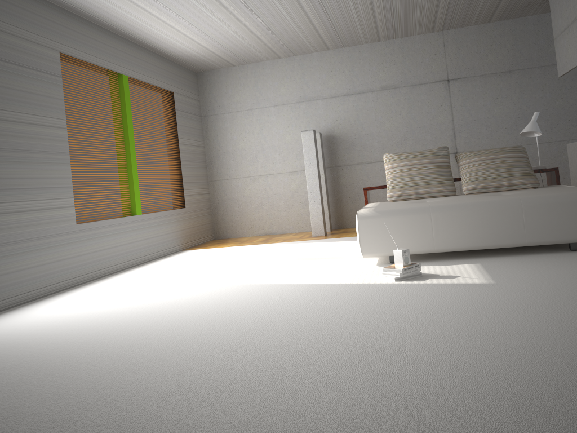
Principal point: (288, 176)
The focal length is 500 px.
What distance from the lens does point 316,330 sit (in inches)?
111

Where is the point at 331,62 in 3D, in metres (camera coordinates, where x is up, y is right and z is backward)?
(2.01, 0.76, -8.76)

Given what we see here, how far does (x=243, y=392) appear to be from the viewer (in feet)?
6.75

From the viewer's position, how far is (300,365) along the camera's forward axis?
2.30 meters

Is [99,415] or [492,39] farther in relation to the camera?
[492,39]

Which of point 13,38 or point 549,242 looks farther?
point 13,38

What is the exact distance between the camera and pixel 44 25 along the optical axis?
5376 millimetres

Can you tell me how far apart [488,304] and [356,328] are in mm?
848

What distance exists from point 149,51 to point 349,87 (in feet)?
11.1

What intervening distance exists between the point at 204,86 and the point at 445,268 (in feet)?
20.9

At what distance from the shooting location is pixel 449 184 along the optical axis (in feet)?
18.9

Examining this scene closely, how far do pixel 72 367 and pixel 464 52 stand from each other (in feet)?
24.9

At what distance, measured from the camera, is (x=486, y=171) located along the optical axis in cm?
560

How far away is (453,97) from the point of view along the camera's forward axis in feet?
27.2

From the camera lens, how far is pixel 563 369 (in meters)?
1.95

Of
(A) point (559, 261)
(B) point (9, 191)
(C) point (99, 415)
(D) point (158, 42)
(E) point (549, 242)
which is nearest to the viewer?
(C) point (99, 415)

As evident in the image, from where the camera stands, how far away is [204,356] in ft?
8.44

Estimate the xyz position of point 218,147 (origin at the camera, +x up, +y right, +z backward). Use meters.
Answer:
(0.54, -1.30, -9.25)

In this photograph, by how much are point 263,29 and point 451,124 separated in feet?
11.4

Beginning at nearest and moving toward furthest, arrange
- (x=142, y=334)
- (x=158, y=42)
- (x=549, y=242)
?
(x=142, y=334) < (x=549, y=242) < (x=158, y=42)

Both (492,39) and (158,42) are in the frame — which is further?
(492,39)

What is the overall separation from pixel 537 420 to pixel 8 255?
448cm

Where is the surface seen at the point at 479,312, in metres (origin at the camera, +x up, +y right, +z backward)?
(-0.77, 1.09, -2.83)
